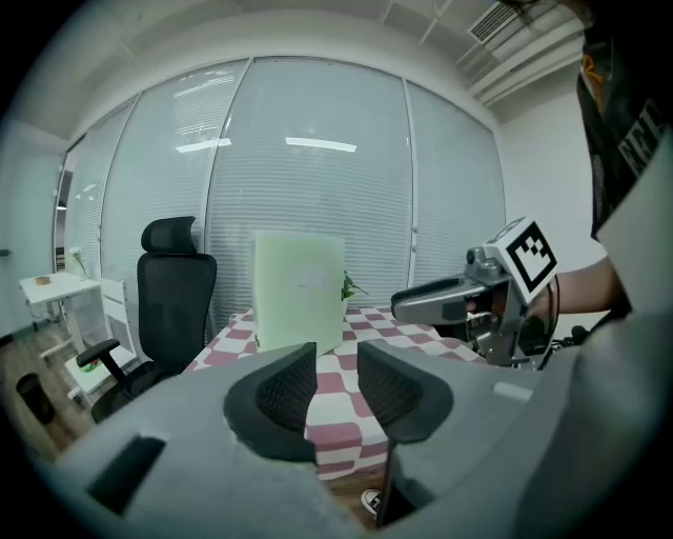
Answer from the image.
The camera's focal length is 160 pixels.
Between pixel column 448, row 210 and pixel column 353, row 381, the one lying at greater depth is pixel column 448, row 210.
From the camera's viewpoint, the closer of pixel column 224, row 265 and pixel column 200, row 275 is pixel column 200, row 275.
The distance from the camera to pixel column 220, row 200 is 65.0 centimetres.
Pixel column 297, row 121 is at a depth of 66.1 centimetres.
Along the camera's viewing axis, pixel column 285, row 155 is 68.0 centimetres out.
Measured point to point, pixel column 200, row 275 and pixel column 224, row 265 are 15.2 centimetres apart.
